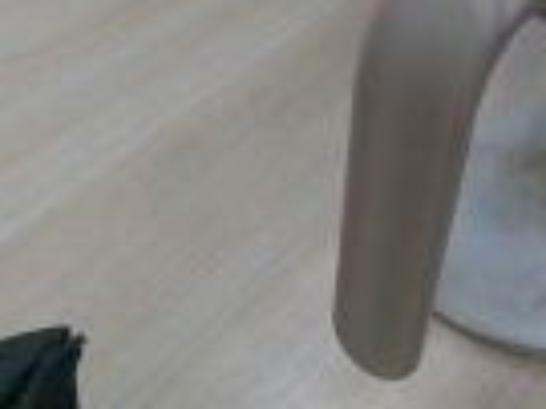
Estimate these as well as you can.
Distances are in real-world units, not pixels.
A straight line from the spot at (107, 196) to the spot at (390, 192) would be 11.1 cm long.
The scene depth at the spot at (487, 42) is 11.2 cm.
The distance between the lens and the spot at (503, 42) is 11.4 cm.
The spot at (390, 192) has a depth from the camera of 12.5 cm.
From the lens, the spot at (252, 50) is about 26.6 cm away.
Measured from the camera, the spot at (107, 196) is 22.0 cm away.
From where the picture was taken, the spot at (111, 338) is about 18.7 cm away.
In this image, the depth of the spot at (163, 22) is roughly 27.7 cm.
